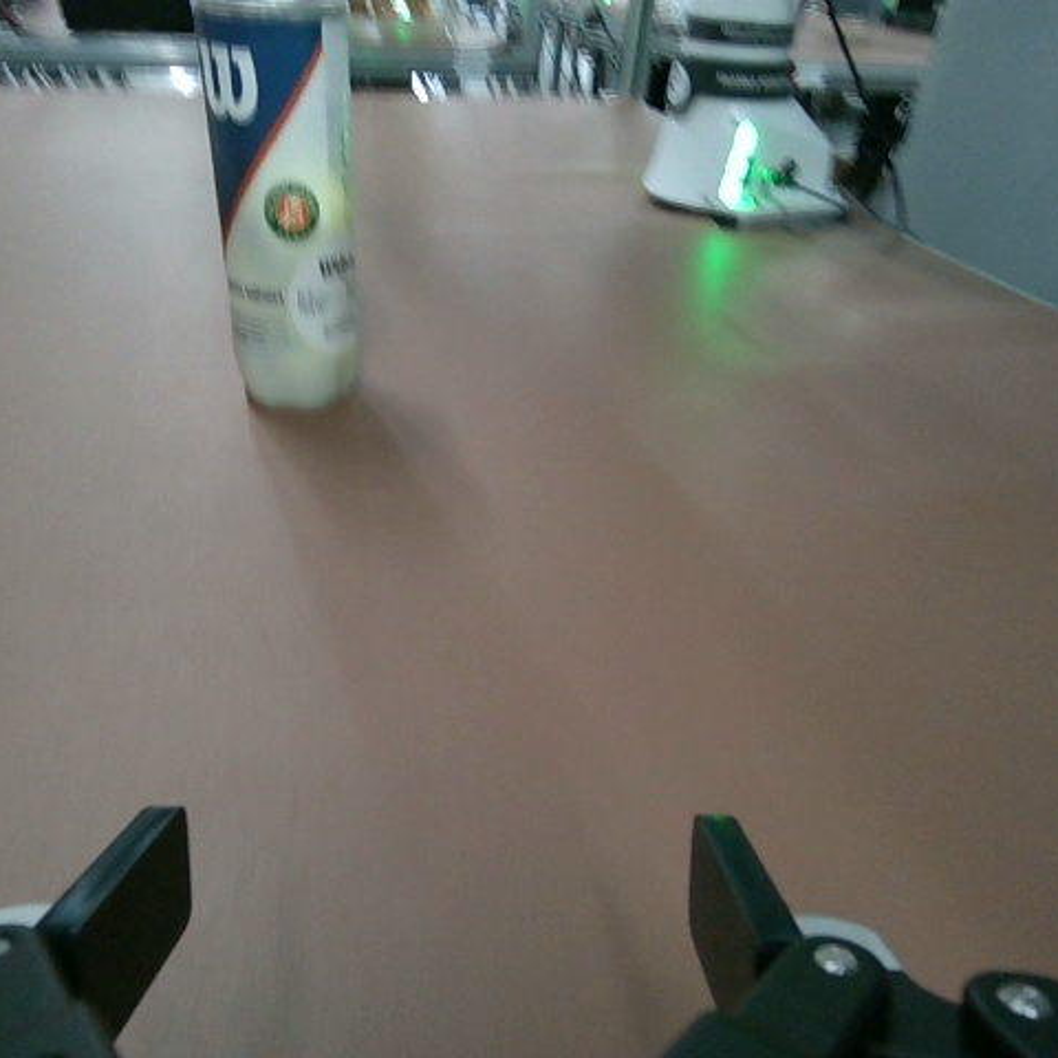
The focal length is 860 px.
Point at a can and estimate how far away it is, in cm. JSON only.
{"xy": [274, 60], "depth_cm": 39.3}
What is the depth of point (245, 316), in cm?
47.7
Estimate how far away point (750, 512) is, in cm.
44.7
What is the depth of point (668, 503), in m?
0.449
